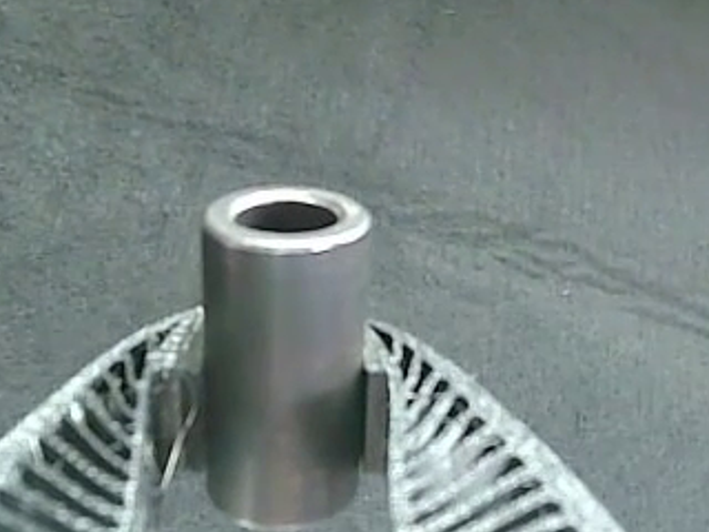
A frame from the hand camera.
(1) From this vantage point, how far off is pixel (570, 464)?
Solution: 30.3 centimeters.
(2) From this vantage point, how far off is the sleeve near (286, 326)?
Solution: 11.6 centimeters.
(3) From this vantage point, how far off is pixel (295, 468)?
Solution: 12.4 centimeters.
(4) From this vantage point, how far off is pixel (668, 227)?
Solution: 36.2 centimeters.
(5) From this vantage point, how far off is pixel (634, 488)?
Solution: 31.1 centimeters.
(6) From this vantage point, how far off is pixel (623, 162)?
Solution: 36.3 centimeters.
